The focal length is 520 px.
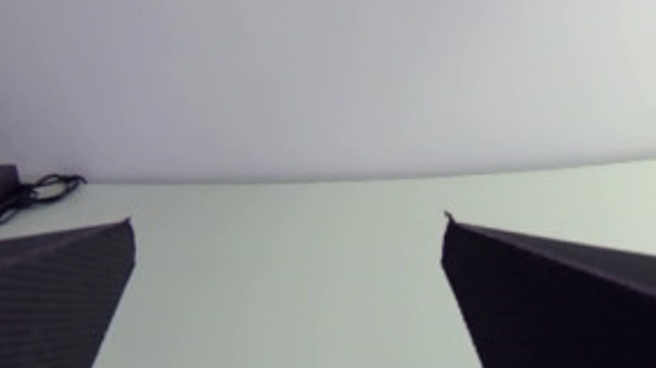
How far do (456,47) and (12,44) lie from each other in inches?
28.27

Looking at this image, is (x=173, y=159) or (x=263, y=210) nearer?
(x=263, y=210)

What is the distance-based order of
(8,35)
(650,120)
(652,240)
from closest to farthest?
(652,240) < (8,35) < (650,120)

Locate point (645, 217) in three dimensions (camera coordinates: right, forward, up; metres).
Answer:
(0.443, 0.635, -0.063)

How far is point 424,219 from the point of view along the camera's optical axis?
2.281 ft

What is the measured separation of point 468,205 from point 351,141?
209 mm

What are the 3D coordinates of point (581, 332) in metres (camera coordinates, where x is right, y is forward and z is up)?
(0.038, 0.071, -0.024)

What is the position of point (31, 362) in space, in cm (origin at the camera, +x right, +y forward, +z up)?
(-4.4, 6.8, -2.9)

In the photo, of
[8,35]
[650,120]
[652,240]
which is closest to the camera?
[652,240]

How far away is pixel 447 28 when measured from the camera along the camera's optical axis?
0.74 metres

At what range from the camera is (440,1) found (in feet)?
2.36

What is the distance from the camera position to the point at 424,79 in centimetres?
76.9

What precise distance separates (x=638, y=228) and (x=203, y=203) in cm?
61.5

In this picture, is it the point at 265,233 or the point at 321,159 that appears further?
the point at 321,159

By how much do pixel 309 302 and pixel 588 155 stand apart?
572 millimetres

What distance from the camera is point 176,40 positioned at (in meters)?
0.74

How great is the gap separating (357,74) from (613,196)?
433 mm

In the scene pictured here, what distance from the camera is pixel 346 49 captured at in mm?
749

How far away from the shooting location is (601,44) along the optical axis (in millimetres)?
748

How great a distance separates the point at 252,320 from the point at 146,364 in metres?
0.12

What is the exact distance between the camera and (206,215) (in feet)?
2.38

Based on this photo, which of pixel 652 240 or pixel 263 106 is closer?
pixel 652 240

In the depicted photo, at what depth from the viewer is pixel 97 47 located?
29.06 inches
